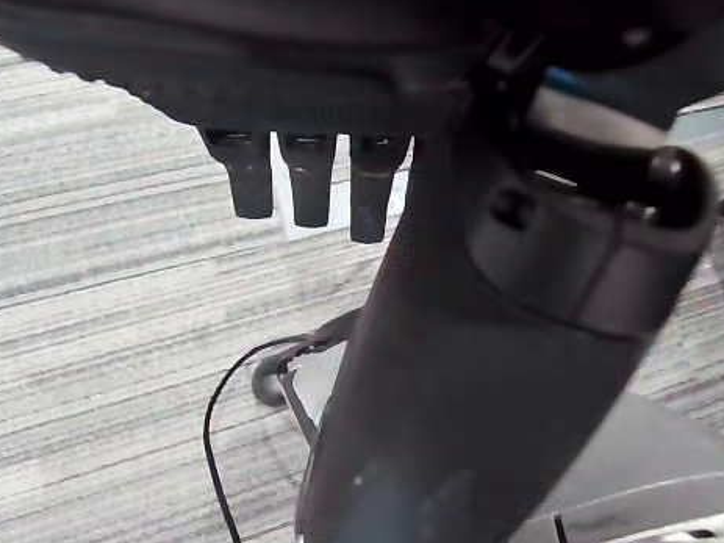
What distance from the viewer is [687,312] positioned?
0.685m

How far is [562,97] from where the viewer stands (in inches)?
2.26

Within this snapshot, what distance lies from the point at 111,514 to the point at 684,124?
963 millimetres

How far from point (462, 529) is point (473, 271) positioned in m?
0.062

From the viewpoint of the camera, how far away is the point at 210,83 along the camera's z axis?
6.1 cm

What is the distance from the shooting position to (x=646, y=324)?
58 millimetres

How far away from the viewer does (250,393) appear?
22.80 inches

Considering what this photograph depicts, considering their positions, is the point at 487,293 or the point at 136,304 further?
the point at 136,304

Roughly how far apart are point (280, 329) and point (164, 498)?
0.748 ft

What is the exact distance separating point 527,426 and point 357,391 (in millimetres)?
32

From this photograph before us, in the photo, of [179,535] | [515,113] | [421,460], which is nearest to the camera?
[515,113]

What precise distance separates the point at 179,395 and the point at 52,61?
56.5 cm

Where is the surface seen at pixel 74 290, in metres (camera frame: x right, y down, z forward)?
(-0.346, 0.022, 0.572)

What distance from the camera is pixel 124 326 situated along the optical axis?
22.54 inches

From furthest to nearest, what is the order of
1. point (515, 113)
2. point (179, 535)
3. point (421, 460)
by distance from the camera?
point (179, 535), point (421, 460), point (515, 113)

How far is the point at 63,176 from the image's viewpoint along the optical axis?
0.593 meters

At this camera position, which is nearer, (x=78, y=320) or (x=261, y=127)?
(x=261, y=127)

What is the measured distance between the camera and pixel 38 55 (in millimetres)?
60

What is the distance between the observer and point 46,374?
0.552m

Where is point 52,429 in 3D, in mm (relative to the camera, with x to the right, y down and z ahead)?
(-352, 179, 544)

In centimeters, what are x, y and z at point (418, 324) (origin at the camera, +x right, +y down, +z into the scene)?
(0.9, 0.8, 7.1)

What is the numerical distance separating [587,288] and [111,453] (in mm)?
618

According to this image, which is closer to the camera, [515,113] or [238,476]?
[515,113]
